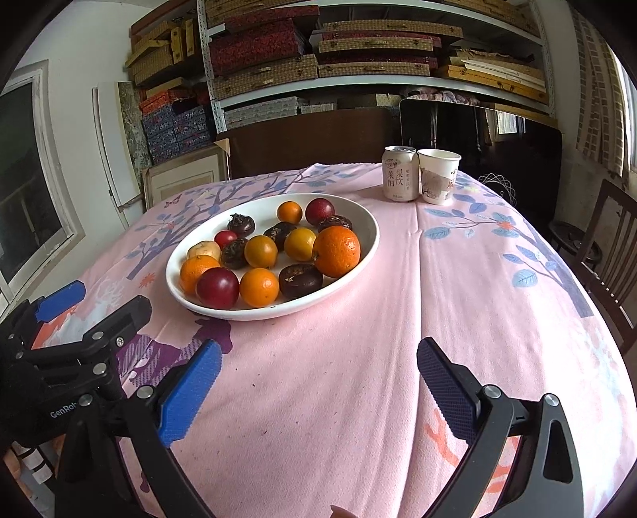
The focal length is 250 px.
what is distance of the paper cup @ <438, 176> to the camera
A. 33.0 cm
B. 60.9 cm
A.
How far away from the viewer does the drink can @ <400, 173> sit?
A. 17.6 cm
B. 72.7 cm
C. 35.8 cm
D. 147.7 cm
C.
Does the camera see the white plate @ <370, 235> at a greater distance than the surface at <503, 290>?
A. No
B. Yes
B.
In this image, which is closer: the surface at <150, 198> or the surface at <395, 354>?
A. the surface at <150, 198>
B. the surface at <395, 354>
B.
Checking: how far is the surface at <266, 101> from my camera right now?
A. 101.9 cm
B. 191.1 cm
A.
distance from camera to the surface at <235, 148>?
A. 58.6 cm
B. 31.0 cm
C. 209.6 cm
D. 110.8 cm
D.
